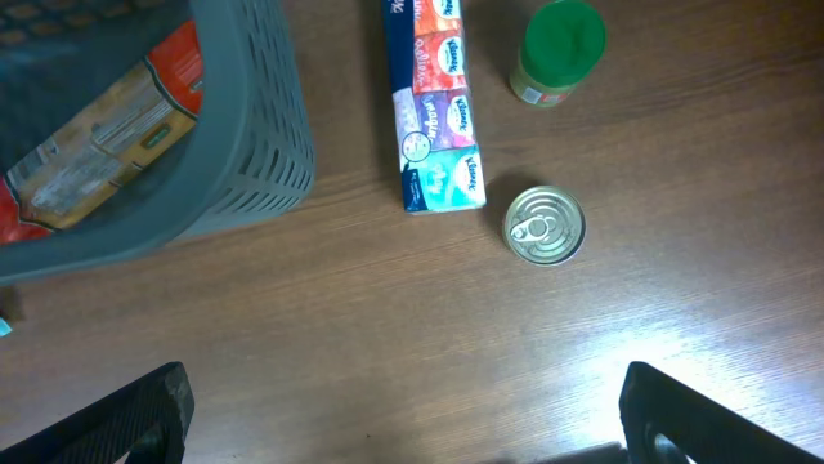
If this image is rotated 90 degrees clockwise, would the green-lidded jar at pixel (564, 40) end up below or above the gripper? below
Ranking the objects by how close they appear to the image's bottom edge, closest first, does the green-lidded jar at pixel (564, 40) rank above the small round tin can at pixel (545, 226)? no
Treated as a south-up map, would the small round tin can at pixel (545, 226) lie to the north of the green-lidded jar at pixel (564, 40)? yes
